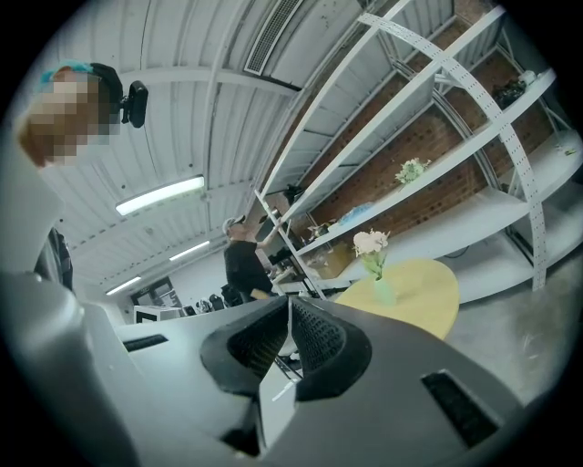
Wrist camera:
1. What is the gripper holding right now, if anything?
Nothing, it's empty
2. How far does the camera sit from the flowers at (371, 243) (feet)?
About 1.4 feet.
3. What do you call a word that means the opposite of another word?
An antonym
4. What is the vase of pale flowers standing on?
A round yellow table
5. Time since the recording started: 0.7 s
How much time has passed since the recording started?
0.7 s have passed since the recording started.
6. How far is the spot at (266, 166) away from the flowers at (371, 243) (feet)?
About 7.6 feet.
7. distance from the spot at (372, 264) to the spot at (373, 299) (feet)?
About 0.8 feet.
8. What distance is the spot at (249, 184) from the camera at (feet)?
About 9.5 feet.
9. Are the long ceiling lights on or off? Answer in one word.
On
